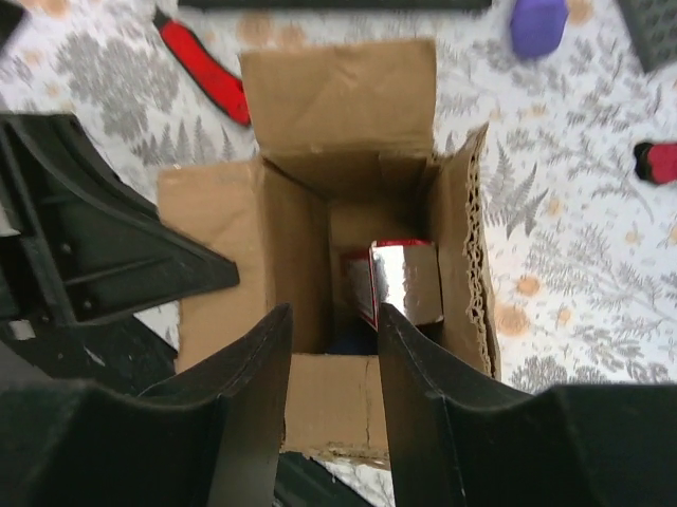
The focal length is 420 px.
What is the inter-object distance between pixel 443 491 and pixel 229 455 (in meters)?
0.03

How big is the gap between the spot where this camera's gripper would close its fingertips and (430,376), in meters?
0.07

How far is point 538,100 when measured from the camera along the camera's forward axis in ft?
1.33

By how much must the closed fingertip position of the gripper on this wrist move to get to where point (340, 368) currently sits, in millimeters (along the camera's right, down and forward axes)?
(2, 39, 72)

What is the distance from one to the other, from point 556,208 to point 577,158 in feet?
0.17

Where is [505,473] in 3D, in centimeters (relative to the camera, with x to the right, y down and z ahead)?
(1.8, 2.3, 4.5)

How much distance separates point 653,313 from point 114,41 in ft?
2.07

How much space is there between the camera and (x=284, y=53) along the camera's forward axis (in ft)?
0.62

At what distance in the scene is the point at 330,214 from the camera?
1.380ft

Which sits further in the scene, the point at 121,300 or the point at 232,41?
the point at 232,41

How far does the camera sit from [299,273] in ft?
0.96

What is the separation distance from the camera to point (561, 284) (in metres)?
0.41

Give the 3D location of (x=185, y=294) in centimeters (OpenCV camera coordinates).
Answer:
(-7.9, 1.9, 21.4)

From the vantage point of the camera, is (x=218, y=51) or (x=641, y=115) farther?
(x=218, y=51)

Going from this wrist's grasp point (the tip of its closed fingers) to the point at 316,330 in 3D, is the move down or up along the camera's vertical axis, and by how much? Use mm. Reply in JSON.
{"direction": "down", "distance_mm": 38}

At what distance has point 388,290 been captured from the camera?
23.6 centimetres

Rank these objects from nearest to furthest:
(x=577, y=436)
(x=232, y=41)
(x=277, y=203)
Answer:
(x=577, y=436), (x=277, y=203), (x=232, y=41)

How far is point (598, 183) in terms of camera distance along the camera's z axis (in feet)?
1.31

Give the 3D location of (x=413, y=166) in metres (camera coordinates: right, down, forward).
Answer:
(0.042, -0.052, 0.236)

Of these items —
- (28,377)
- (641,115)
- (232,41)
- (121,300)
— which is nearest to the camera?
(121,300)

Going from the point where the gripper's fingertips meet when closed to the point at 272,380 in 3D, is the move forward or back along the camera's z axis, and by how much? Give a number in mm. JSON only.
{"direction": "back", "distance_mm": 48}

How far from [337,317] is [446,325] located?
203 millimetres

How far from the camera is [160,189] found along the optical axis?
0.702 ft

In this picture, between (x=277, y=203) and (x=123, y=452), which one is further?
(x=277, y=203)

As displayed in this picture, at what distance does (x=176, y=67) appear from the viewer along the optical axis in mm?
451

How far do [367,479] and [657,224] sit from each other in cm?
38.6

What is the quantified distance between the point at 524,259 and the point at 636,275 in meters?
0.11
